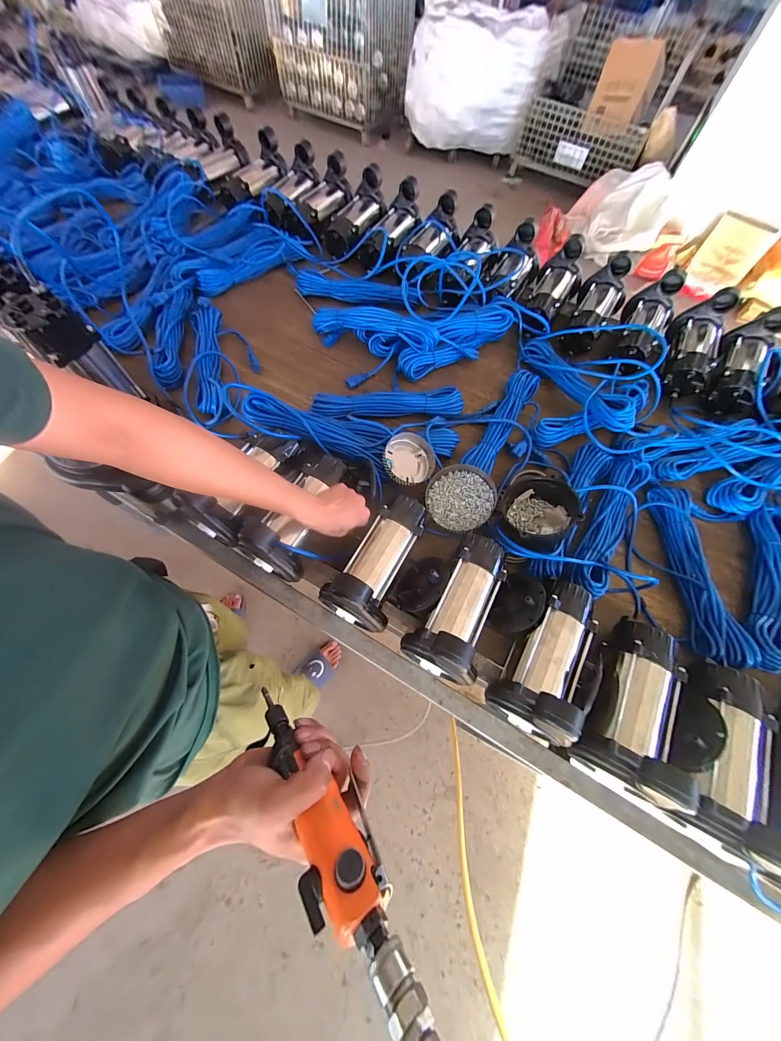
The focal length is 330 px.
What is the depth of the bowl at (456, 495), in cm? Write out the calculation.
Edges: (424, 498), (497, 498)
Actual size ≈ 14.6 cm
Size in pixels = 497 - 424 = 73 px
Depth = focal length × actual size / size in pixels = 330 × 14.6 / 73 = 66.0 cm
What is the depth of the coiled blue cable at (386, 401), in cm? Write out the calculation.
Edges: (311, 404), (463, 402)
Actual size ≈ 35.7 cm
Size in pixels = √((463 - 311)² + (404 - 402)²) = 152 px
Depth = focal length × actual size / size in pixels = 330 × 35.7 / 152 = 77.5 cm
